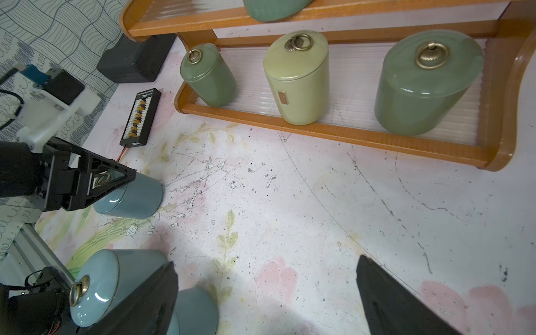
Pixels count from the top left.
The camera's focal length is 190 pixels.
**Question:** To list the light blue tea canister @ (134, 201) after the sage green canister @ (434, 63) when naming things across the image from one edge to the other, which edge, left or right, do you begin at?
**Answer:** right

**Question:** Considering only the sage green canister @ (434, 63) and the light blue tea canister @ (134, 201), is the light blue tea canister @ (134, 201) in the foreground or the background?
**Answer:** the background

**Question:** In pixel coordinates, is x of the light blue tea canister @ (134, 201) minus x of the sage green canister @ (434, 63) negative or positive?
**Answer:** negative

